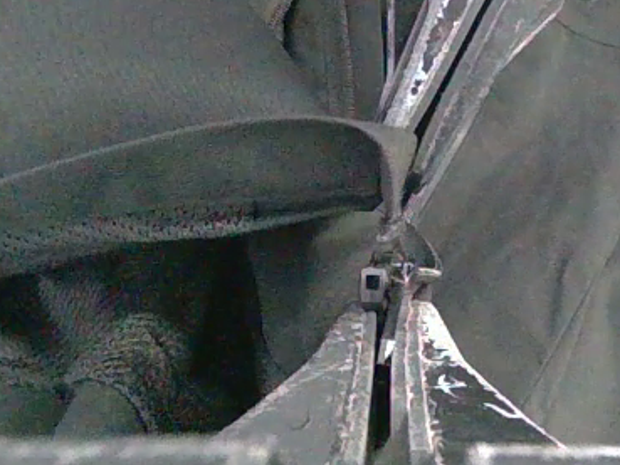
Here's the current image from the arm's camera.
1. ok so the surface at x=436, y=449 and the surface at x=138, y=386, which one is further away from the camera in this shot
the surface at x=138, y=386
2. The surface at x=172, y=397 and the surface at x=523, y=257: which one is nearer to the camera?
the surface at x=172, y=397
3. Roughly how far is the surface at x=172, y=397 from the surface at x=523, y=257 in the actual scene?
15.1 centimeters
